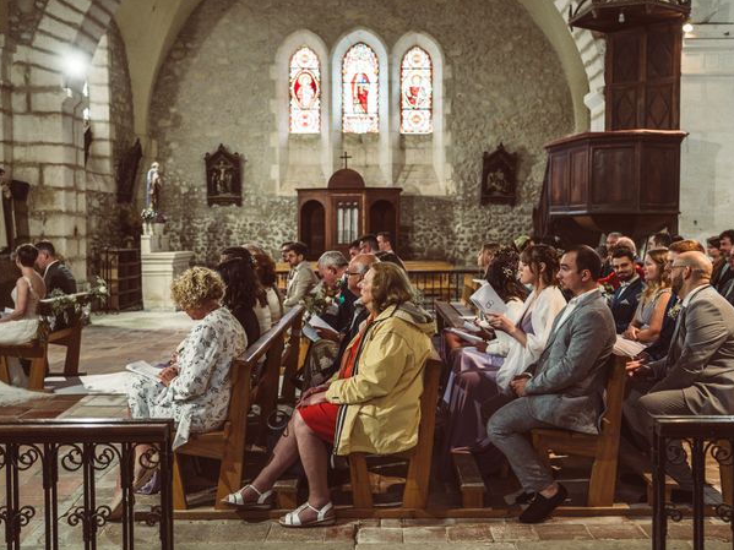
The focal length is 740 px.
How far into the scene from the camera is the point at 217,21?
591 inches

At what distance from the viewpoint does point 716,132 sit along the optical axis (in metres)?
9.30

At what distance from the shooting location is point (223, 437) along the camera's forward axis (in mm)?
3460

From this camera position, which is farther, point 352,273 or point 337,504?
point 352,273

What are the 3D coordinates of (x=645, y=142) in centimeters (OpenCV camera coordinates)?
(308, -146, 822)

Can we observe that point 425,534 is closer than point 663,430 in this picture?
No

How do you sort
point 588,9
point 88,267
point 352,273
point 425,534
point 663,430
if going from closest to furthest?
point 663,430 → point 425,534 → point 352,273 → point 588,9 → point 88,267

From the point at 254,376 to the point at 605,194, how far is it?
5.52 m

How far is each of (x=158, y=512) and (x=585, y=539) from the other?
1.76 m

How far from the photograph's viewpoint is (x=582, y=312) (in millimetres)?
3266

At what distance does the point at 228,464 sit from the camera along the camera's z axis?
3467 millimetres

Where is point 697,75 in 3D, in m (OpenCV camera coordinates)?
(4.13, -2.49, 9.26)

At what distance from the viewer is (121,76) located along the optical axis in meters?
14.1

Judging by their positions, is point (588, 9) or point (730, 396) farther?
point (588, 9)

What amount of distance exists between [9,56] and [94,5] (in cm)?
137

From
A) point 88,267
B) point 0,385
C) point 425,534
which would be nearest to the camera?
point 425,534

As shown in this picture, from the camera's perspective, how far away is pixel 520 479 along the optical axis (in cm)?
333

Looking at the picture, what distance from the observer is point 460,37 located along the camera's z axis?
15.1 meters

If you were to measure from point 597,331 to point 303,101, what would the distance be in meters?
13.3

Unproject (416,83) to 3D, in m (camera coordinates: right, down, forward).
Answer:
(1.03, -4.02, 15.60)

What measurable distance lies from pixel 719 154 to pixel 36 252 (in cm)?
793

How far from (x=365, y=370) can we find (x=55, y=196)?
824 cm

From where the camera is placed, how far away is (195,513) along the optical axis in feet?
11.1
